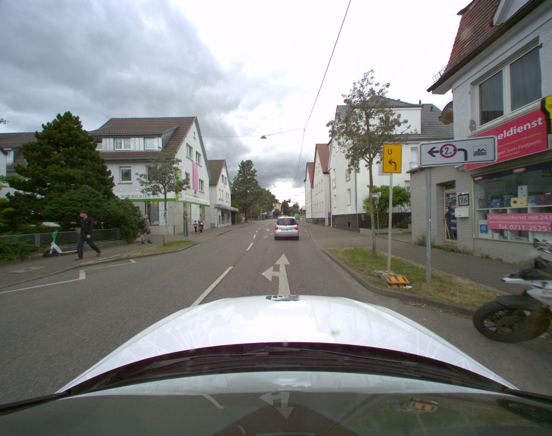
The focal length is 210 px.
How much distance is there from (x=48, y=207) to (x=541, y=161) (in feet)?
65.6

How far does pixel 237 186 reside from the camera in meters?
56.5

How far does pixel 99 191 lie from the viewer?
42.9 feet

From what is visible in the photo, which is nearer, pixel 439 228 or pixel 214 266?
pixel 214 266

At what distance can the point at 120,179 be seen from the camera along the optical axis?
18.6m

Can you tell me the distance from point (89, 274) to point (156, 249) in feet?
12.9

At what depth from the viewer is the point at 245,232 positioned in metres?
22.2

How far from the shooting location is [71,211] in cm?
1003

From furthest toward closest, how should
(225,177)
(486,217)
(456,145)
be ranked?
(225,177) > (486,217) > (456,145)

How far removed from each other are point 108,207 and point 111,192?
2994 millimetres

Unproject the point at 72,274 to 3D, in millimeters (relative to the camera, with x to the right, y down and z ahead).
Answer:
(-6384, 1737, 6344)

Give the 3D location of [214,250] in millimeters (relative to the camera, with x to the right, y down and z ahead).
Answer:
(-3172, 1613, 10015)

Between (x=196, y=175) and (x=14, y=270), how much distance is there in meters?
18.2

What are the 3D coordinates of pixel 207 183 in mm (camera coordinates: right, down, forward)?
(-9607, -4341, 27552)

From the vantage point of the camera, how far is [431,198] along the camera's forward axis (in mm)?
8655

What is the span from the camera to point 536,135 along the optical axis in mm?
4905

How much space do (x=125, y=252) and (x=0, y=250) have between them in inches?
137

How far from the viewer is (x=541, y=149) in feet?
15.8

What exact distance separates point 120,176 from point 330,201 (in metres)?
23.3

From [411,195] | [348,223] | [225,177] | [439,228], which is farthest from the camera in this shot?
[225,177]

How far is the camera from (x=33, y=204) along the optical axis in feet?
36.1

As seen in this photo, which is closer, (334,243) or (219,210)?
(334,243)

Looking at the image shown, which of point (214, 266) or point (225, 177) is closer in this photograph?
point (214, 266)
